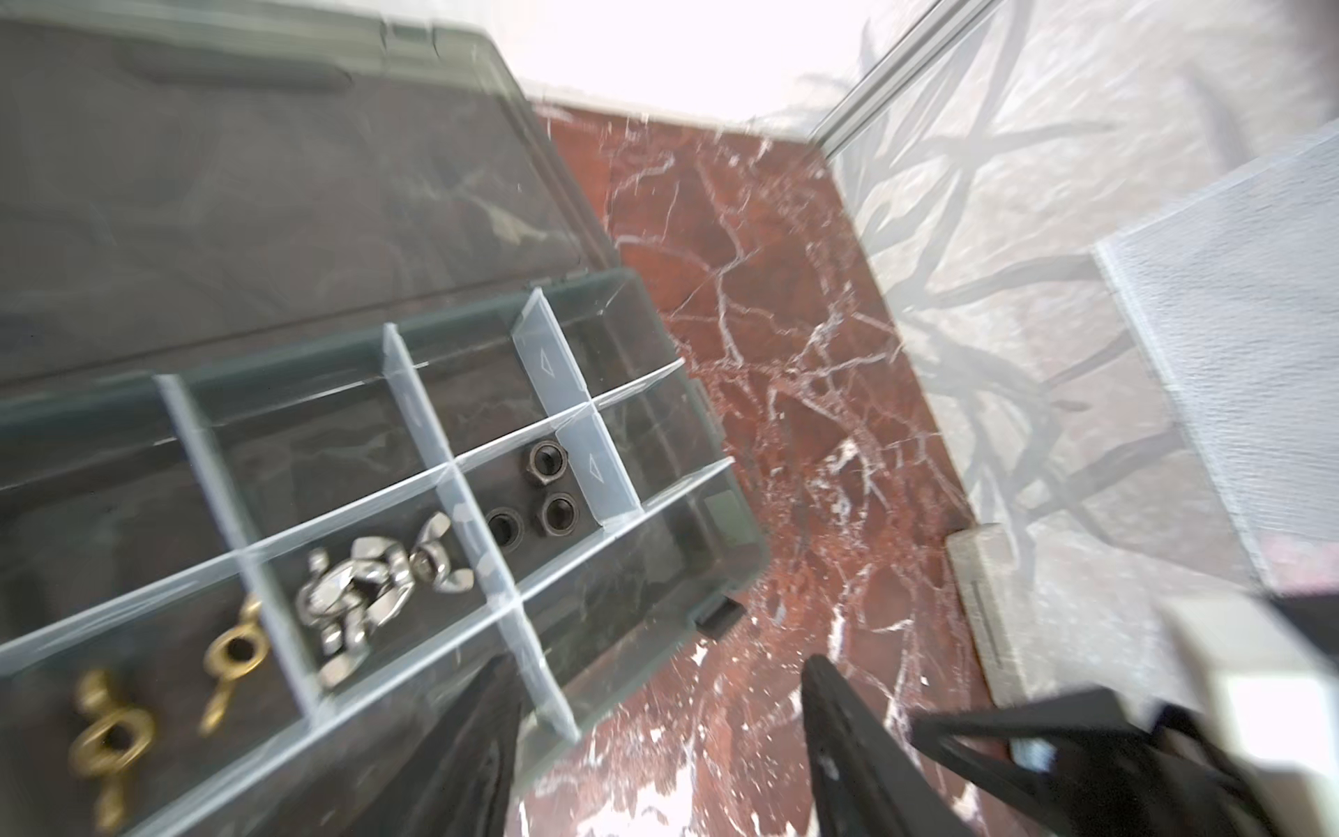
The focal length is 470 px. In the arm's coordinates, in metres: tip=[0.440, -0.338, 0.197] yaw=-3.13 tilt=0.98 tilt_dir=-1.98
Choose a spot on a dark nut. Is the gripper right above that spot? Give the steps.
Dark nut: pixel (546, 457)
Going straight down, the gripper lands at: (471, 652)
Gap right in the picture: about 0.026 m
Gap up in the picture: about 0.099 m
Picture right, in the arm's axes = (cos(yaw), sin(yaw)) = (cos(-3.13), sin(-3.13)) = (-1.000, -0.012)
Picture up, in the arm's axes = (-sin(yaw), cos(yaw)) = (0.012, -1.000)
Move = gap right * picture right + gap up * picture up = 0.026 * (-1.000, -0.012) + 0.099 * (0.012, -1.000) = (-0.025, -0.099) m
Goal = tip + move = (0.440, -0.338) + (-0.025, -0.099) = (0.415, -0.437) m
Distance to move = sqrt((-0.025)^2 + (-0.099)^2) = 0.102 m
Lined up (within 0.02 m)? 0.102 >= 0.02, so no
